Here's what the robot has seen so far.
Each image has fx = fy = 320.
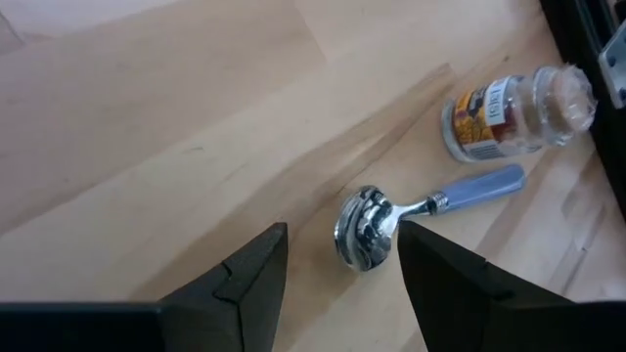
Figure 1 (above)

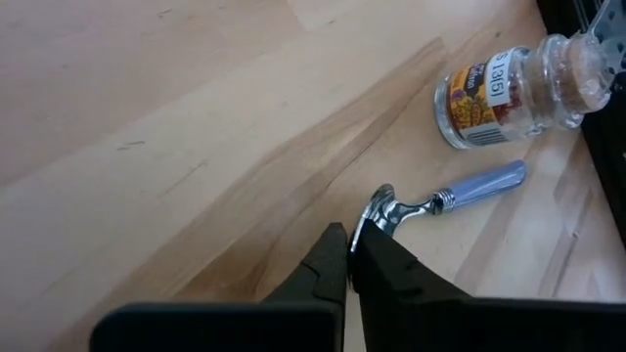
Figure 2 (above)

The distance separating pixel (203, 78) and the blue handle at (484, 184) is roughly 0.15 m.
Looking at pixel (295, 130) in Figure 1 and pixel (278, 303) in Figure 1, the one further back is pixel (295, 130) in Figure 1.
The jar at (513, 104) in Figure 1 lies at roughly 0.15 m from the camera.
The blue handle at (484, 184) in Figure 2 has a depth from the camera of 0.17 m.
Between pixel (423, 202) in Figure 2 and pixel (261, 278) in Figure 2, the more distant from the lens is pixel (423, 202) in Figure 2.
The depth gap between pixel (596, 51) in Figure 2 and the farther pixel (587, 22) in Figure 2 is 0.13 m.
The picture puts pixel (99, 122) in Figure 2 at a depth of 0.08 m.
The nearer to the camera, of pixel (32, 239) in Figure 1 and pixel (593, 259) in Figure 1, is pixel (32, 239) in Figure 1.
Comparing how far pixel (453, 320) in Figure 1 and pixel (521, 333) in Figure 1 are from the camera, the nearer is pixel (521, 333) in Figure 1.
